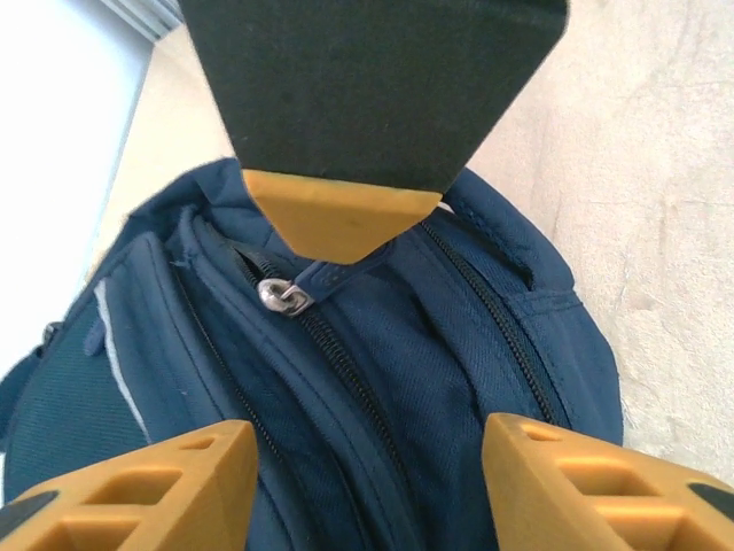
1. Is the spot at pixel column 507, row 419 at less than 5 inches from the camera?
A) No
B) Yes
B)
2. how far away is the spot at pixel column 418, row 200 from the camera in this shot
A) 1.6 inches
B) 0.5 inches
C) 0.9 inches
D) 2.9 inches
D)
3. The spot at pixel column 690, row 22 is how far from the camera?
A) 5.9 inches
B) 8.3 inches
C) 11.8 inches
B)
